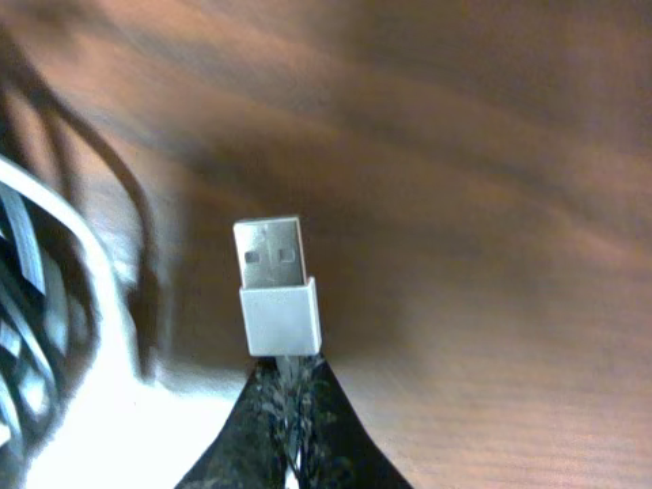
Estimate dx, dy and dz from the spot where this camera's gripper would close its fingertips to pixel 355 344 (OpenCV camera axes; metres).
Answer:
(0.016, -0.011, 0.010)

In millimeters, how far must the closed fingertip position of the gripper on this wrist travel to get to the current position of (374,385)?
24

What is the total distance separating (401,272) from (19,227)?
0.084 metres

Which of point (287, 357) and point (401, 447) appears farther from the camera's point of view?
point (401, 447)

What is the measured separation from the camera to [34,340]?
9.0 centimetres

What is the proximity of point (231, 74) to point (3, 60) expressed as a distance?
0.046 meters

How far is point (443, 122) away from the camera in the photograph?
9.8cm

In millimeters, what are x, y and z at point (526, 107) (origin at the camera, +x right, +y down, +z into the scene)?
(44, -30, 101)

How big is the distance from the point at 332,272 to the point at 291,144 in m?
0.030

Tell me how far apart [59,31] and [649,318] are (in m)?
0.149

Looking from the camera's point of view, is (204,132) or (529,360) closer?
(204,132)

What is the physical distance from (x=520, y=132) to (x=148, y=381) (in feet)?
0.331

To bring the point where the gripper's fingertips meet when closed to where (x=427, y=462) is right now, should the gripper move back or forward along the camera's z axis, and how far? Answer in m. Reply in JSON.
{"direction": "forward", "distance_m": 0.018}

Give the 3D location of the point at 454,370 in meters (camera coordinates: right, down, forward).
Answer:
(0.031, 0.030, 0.109)

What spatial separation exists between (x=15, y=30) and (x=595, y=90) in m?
0.123

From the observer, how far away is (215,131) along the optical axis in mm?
91

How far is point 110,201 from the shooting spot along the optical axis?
90 millimetres

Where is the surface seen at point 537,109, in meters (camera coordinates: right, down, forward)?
(0.046, -0.030, 0.101)

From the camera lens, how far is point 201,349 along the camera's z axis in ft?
0.323

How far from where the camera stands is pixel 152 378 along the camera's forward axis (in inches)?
3.85

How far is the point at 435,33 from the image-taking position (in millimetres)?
95

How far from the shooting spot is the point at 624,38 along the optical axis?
0.101 m

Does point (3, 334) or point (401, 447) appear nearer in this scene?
point (3, 334)

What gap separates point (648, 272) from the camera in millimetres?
112

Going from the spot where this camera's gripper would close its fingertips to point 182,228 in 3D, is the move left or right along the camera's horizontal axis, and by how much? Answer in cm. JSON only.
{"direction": "left", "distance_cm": 2.2}
